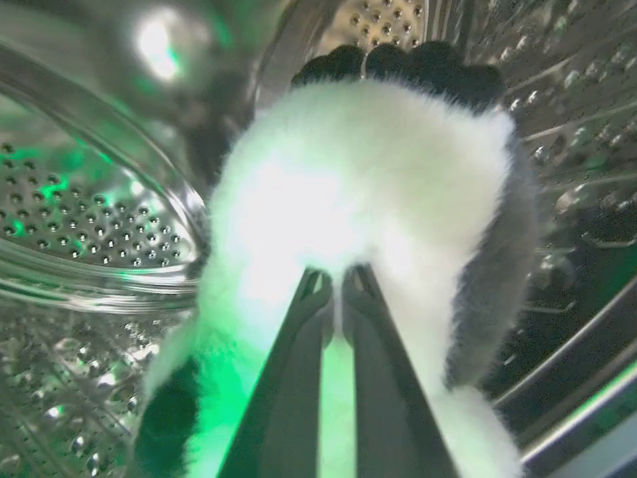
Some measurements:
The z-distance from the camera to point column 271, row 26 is 269mm.
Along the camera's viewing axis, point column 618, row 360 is 118mm out.
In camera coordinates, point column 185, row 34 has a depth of 258mm.
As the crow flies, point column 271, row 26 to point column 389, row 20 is 115mm.
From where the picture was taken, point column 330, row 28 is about 285mm away.
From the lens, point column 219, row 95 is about 295mm away.
